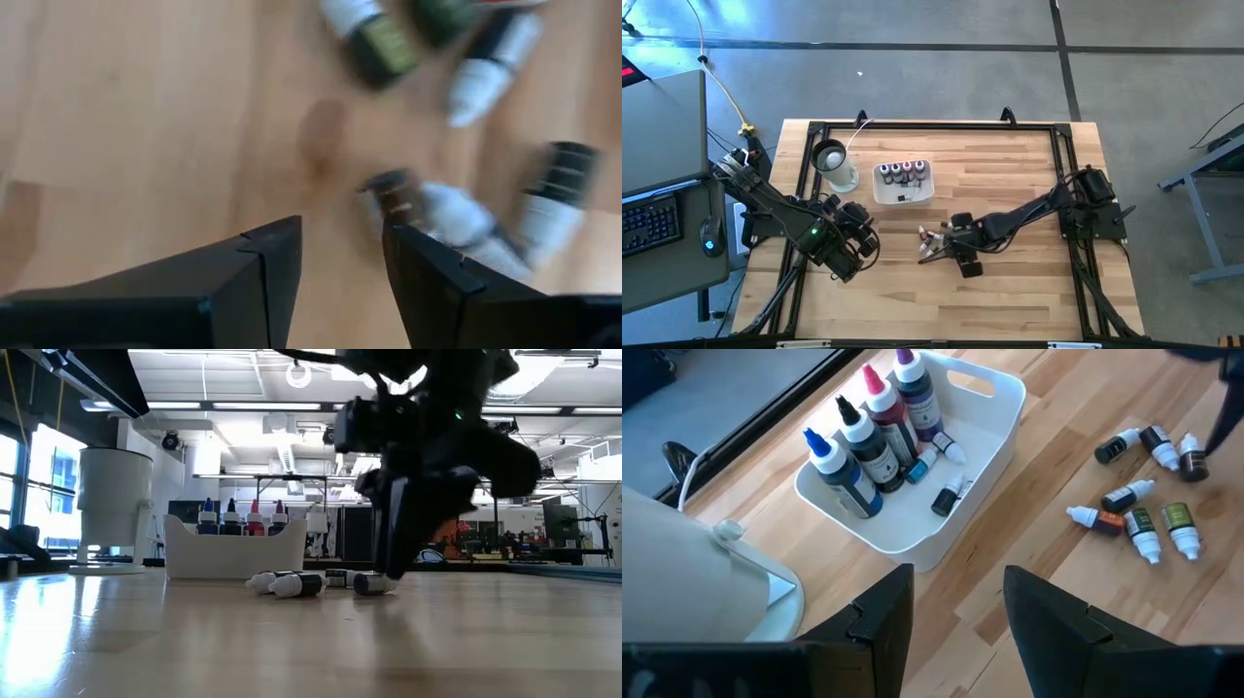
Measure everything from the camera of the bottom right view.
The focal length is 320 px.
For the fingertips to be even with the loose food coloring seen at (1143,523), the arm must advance 160 millimeters.
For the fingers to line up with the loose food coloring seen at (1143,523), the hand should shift 170 millimeters right.
